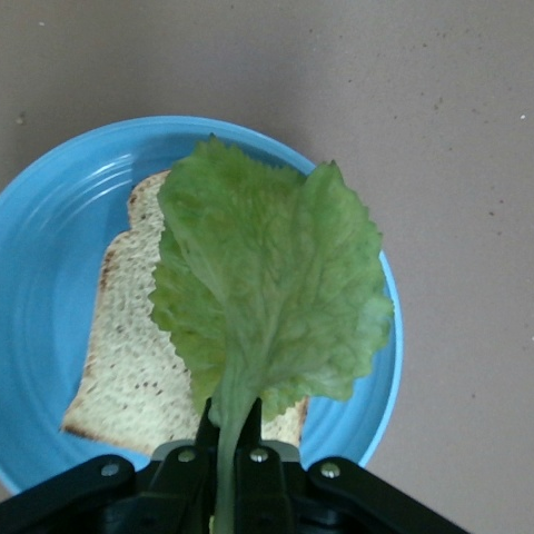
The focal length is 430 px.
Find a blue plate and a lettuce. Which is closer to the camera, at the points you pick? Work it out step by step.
Blue plate: pixel (22, 300), depth ≈ 19.7 cm
Lettuce: pixel (273, 306), depth ≈ 13.8 cm
Compare the depths: 13.8 < 19.7
Answer: lettuce
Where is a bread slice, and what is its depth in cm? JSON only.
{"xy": [131, 403], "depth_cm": 19.0}
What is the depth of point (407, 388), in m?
0.215
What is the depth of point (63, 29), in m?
0.199
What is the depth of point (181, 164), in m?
0.156
